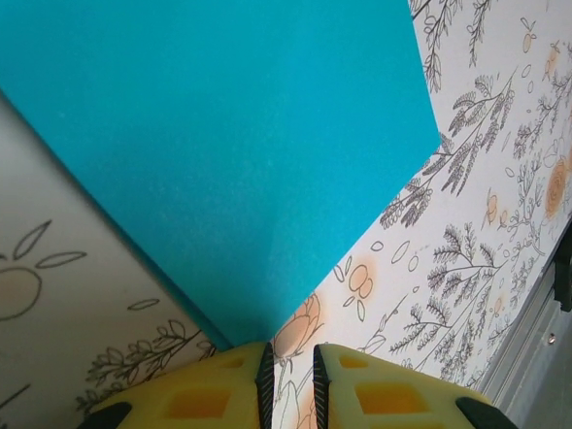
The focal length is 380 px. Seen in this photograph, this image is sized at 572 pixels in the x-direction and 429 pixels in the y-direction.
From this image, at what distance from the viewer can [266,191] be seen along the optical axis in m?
0.08

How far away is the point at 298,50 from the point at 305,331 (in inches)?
2.80

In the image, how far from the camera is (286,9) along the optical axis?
0.08 m

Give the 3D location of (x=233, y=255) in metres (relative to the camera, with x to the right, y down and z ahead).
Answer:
(-0.011, 0.009, 0.081)

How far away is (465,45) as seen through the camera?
13.4 centimetres

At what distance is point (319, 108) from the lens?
0.297ft

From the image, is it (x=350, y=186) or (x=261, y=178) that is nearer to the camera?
(x=261, y=178)

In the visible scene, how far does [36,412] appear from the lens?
61mm

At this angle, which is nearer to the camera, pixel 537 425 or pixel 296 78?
pixel 296 78

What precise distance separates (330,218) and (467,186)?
8.6 cm

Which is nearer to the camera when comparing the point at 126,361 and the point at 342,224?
the point at 126,361

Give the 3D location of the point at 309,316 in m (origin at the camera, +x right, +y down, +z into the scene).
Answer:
(0.006, 0.028, 0.104)

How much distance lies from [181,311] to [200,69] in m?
0.05

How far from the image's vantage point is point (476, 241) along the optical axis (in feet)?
0.57

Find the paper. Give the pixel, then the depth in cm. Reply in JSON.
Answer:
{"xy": [224, 134], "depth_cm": 7.5}

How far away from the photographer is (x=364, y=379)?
0.07 metres

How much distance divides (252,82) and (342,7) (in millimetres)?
32

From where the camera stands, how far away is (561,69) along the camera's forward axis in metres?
0.21
